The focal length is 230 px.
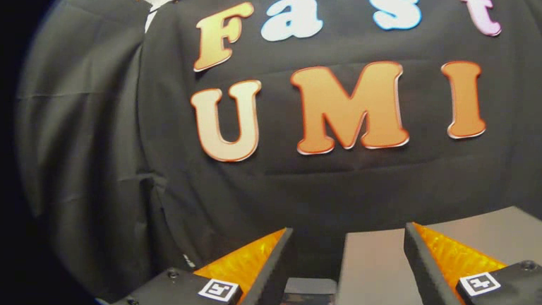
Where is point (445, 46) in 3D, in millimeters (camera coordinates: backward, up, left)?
(-559, 454, -607)

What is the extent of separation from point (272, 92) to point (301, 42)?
0.246m

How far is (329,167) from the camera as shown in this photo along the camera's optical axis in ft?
2.512

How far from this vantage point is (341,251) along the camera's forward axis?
0.789 meters

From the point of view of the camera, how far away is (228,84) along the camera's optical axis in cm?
88.4

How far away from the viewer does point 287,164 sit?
819 millimetres

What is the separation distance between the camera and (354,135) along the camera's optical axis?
719 mm

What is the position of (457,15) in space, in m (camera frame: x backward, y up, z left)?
(-0.508, 0.646, -0.690)

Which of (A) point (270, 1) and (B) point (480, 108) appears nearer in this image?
(B) point (480, 108)

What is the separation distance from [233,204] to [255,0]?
1.028 m

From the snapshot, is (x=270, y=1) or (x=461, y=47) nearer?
(x=461, y=47)

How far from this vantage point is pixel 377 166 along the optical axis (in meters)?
0.706

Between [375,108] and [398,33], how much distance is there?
0.353 m

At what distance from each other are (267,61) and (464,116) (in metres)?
0.782

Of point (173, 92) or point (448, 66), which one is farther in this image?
point (173, 92)

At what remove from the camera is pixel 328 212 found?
788 mm

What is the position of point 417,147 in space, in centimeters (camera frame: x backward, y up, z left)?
(-64.8, 1.3, -48.4)

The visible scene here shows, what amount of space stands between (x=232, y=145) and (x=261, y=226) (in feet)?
1.279

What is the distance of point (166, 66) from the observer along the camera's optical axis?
983 mm

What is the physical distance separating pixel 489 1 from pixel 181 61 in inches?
59.83

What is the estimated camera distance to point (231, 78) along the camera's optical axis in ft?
2.877
